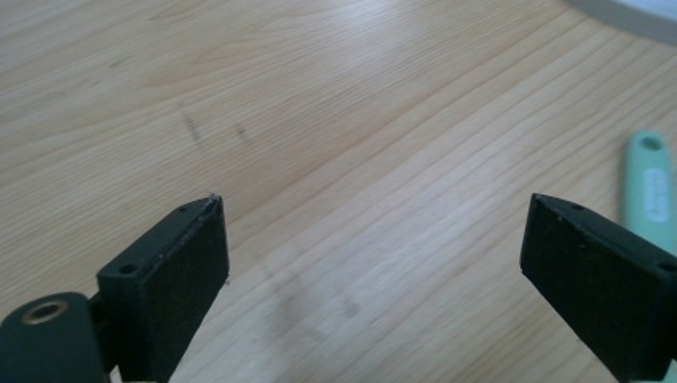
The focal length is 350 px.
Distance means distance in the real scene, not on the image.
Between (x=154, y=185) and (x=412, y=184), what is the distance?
0.12 m

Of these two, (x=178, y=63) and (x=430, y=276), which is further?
(x=178, y=63)

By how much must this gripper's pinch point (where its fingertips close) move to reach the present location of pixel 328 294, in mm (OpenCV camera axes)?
(-14, 32, 16)

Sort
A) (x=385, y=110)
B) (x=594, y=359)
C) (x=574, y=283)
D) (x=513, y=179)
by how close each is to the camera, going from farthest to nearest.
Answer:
(x=385, y=110) > (x=513, y=179) > (x=594, y=359) > (x=574, y=283)

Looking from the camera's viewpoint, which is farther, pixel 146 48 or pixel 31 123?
pixel 146 48

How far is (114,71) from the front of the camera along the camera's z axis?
0.642ft

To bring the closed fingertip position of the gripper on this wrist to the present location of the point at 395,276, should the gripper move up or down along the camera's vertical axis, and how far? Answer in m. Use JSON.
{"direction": "down", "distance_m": 0.026}

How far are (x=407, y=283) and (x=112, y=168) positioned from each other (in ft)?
0.48

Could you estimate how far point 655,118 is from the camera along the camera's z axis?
155 mm

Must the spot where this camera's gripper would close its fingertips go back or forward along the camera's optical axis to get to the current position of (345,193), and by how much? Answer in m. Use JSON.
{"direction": "forward", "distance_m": 0.035}

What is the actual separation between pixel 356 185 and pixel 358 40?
93mm

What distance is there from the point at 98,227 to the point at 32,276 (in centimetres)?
3.0

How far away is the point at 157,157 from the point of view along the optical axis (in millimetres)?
165

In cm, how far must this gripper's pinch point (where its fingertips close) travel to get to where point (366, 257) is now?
2.9

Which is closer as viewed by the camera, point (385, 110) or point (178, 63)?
point (385, 110)

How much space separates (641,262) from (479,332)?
6.8 cm

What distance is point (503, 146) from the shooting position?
0.15 meters

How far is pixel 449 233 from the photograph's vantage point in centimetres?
13.6

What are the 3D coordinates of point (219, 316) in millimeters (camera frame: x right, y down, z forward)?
(-44, 47, 128)

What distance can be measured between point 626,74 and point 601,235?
148 millimetres

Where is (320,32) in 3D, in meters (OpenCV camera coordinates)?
(-0.010, -0.091, 0.198)

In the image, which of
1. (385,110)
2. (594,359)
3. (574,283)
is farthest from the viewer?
(385,110)

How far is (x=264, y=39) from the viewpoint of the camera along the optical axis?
0.20 m

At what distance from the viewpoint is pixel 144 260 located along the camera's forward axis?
0.208 feet

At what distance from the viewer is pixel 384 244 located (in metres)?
0.14

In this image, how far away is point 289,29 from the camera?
0.660ft

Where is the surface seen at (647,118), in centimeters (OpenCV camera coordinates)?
(14.1, -3.3, 15.6)
